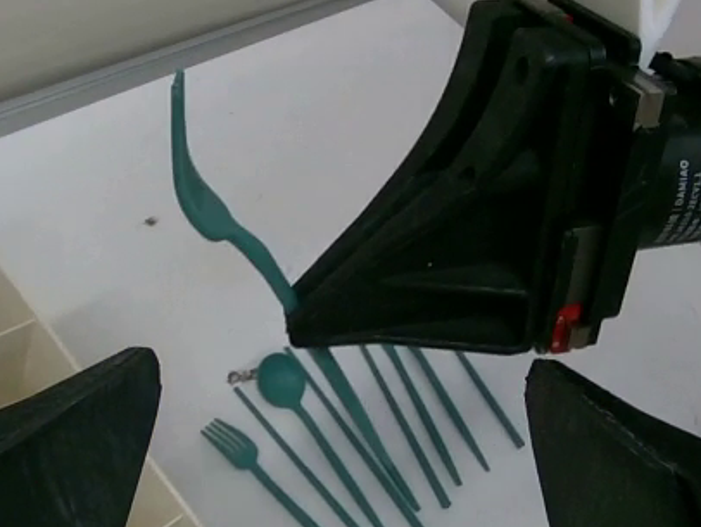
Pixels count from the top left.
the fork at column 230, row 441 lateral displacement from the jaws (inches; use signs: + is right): -3.9
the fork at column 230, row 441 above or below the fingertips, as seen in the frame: below
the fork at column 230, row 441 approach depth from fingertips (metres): 0.160
